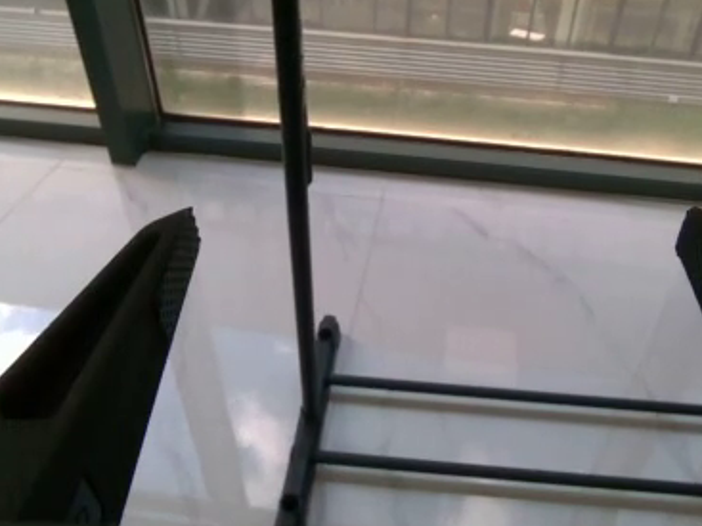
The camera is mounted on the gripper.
From this vantage point, how far off is the spot at column 444, row 360?

109.6 cm

Determine the distance from the spot at column 513, row 16 to the spot at column 444, row 360.

76.2 cm

Which lies at the greater depth: the spot at column 530, row 494 or the spot at column 513, row 16?

the spot at column 513, row 16

Find the distance between the spot at column 192, row 394 and the camera.

104.6 cm

What's the range from the camera to the spot at column 670, row 69?

134.5 cm

how far behind the spot at column 437, row 505, depth-wise, is the spot at column 419, row 255?

40.6 cm

